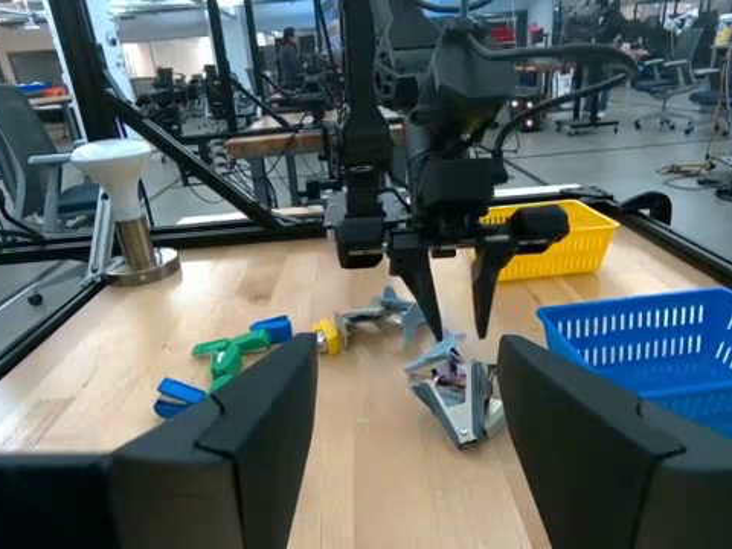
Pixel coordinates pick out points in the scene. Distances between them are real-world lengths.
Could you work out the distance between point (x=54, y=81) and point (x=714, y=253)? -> Around 430.0 centimetres.
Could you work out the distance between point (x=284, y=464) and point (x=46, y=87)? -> Around 437.4 centimetres.
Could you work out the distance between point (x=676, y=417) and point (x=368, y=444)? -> Around 28.8 centimetres.
